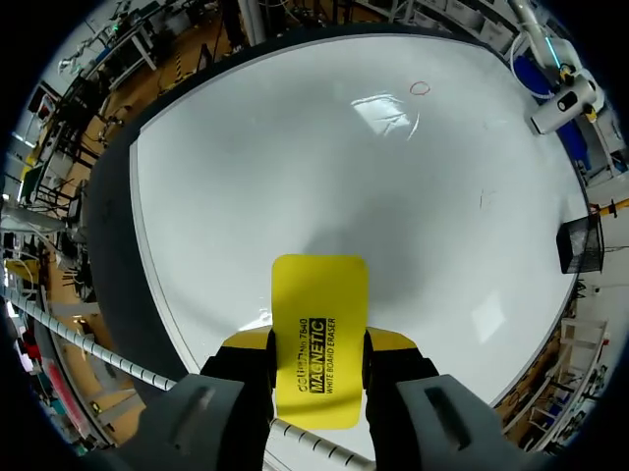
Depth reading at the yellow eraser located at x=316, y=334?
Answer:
8.8 cm or so.
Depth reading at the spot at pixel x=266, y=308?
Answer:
15.6 cm or so.
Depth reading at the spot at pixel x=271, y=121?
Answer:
18.0 cm or so.
